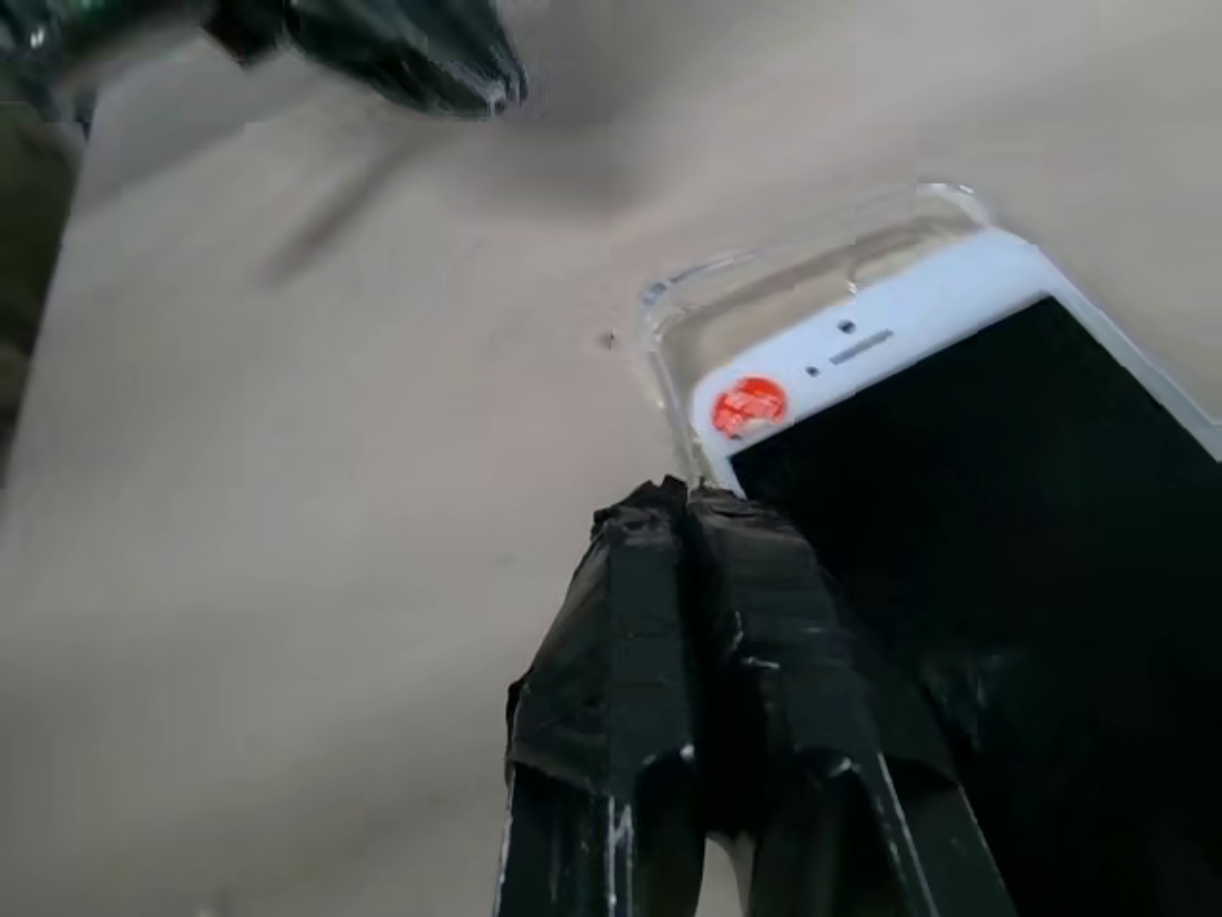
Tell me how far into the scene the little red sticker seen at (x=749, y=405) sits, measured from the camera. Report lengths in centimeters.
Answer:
12.3 cm.
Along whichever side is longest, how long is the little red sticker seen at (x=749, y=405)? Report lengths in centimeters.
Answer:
1.2 cm.
